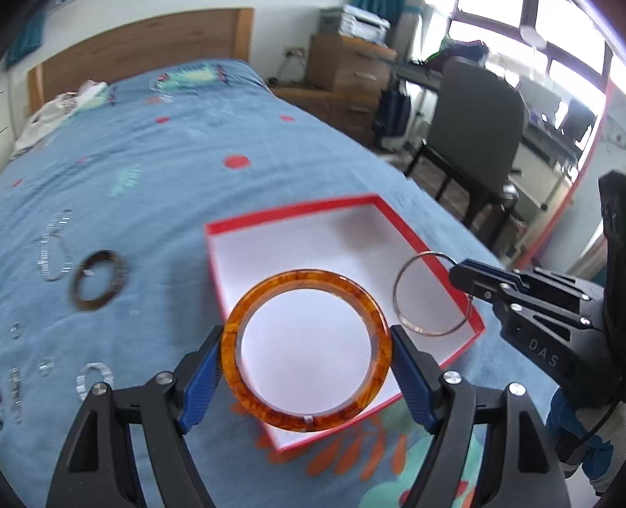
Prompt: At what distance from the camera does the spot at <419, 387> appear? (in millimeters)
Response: 71

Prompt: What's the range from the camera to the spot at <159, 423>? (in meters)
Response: 0.046

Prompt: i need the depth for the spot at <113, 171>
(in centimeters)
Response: 33.1

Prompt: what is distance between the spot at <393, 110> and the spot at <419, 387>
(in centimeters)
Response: 167.6

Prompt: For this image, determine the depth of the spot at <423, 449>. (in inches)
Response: 5.6

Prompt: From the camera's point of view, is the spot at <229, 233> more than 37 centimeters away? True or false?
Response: false

